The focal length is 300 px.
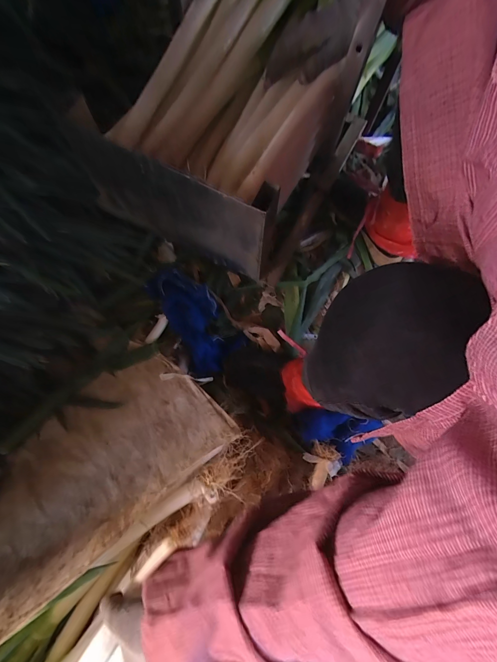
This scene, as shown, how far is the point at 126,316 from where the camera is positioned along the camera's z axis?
679 mm

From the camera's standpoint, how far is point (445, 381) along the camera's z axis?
20.6cm

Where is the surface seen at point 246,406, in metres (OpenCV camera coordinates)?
(-0.004, 0.154, 0.616)

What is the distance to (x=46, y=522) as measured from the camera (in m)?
0.51

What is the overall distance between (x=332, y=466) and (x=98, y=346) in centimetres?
52.0

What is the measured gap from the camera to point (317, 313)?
2.275ft

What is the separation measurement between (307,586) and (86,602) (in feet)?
1.42

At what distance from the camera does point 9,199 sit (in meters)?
0.51

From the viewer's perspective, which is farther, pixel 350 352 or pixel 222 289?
pixel 222 289

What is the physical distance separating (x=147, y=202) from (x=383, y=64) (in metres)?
0.63

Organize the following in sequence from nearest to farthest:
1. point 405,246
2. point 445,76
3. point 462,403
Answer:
point 462,403 < point 445,76 < point 405,246

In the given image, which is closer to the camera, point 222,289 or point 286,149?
point 286,149

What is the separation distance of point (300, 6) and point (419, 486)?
0.74 metres

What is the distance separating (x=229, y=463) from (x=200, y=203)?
35.4 cm

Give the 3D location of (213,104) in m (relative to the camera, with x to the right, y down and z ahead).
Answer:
(-0.056, -0.363, 0.481)

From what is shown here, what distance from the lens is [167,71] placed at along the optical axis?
1.443 ft

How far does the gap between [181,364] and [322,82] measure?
534 millimetres

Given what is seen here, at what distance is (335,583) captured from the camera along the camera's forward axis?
18.5cm

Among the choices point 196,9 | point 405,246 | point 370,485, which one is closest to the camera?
point 370,485

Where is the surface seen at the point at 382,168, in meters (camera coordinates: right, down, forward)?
(0.355, -0.430, 0.794)

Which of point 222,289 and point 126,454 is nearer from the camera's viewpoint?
point 126,454

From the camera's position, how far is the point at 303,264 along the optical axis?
70.8 cm

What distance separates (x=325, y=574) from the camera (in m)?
0.19
